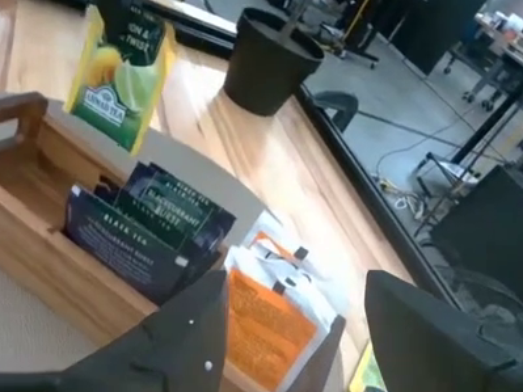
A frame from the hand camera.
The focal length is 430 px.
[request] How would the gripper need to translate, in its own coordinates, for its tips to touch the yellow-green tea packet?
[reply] Estimate: 89 mm left, 49 mm up and 161 mm forward.
